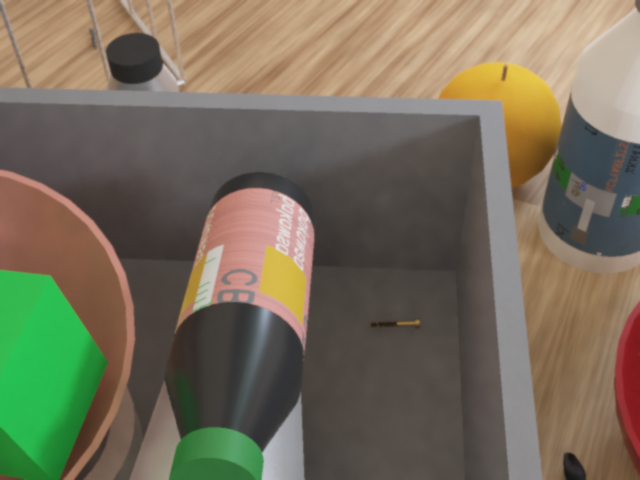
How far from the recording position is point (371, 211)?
0.466 meters

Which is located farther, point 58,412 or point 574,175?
point 574,175

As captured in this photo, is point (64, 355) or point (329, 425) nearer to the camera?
point (64, 355)

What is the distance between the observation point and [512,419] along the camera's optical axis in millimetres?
307

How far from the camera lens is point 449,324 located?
476 mm

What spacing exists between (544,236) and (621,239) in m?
0.049

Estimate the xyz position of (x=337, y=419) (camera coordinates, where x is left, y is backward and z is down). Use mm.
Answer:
(-9, -439, 90)

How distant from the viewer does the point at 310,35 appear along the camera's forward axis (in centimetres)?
65.4

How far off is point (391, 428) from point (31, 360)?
0.648 ft

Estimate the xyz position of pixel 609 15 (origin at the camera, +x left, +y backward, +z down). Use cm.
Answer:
(-21.9, -66.3, -17.0)

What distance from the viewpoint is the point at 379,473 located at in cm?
42.0

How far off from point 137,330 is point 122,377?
5.46 inches

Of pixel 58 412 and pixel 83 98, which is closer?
pixel 58 412

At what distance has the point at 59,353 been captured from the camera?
317 mm

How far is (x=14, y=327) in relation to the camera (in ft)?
0.969

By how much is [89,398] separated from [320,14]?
0.414 metres

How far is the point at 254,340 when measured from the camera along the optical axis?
310 mm
